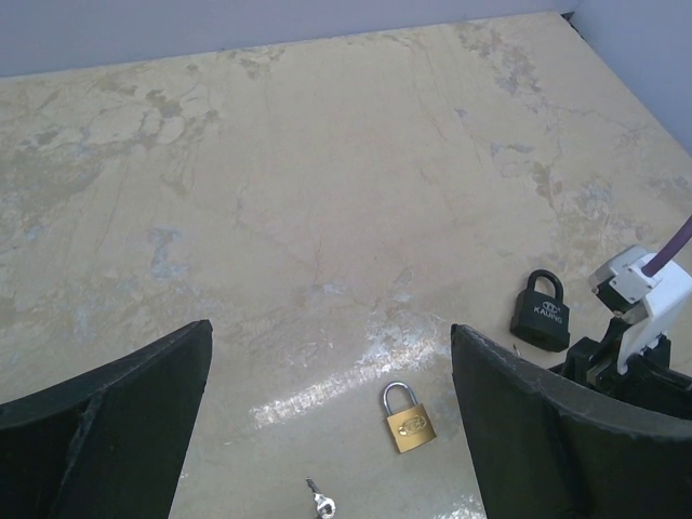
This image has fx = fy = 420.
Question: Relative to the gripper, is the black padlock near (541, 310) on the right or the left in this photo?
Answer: right

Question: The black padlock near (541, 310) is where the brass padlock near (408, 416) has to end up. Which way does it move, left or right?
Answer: right

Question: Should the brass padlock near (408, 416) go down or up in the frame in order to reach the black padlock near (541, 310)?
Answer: up

